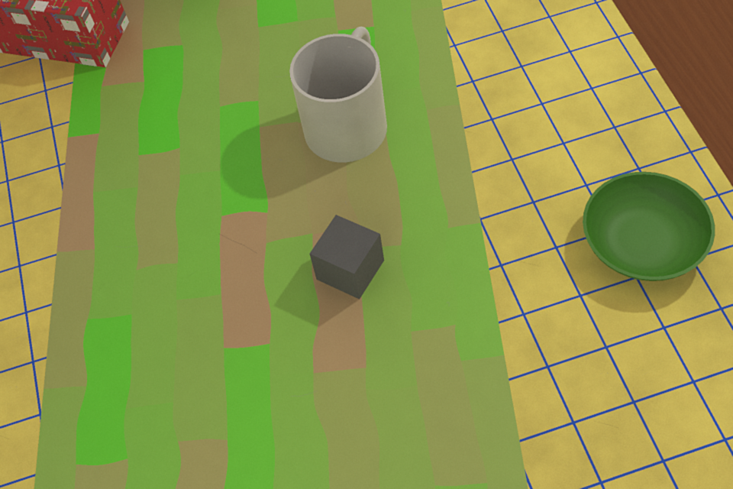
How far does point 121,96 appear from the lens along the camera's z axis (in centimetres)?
102.5

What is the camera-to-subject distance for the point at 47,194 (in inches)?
38.08

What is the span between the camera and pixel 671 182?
877mm

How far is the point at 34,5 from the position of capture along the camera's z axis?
0.999 m

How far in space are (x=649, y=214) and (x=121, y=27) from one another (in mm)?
585

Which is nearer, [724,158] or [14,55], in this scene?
[14,55]

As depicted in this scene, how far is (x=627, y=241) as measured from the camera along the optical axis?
87.3 centimetres

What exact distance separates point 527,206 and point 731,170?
94.4 centimetres

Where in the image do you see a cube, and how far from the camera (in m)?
[347, 256], 0.844 m

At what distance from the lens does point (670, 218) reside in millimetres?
881

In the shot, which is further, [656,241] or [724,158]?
[724,158]

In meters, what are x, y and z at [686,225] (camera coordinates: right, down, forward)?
(0.282, -0.017, 0.872)

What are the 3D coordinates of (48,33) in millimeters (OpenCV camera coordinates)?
(-328, -218, 1022)

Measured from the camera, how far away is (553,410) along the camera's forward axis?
2.631 feet

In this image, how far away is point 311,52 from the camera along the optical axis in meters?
0.926

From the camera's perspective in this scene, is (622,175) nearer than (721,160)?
Yes

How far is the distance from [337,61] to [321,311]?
0.809 feet

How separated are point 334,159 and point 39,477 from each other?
387 millimetres
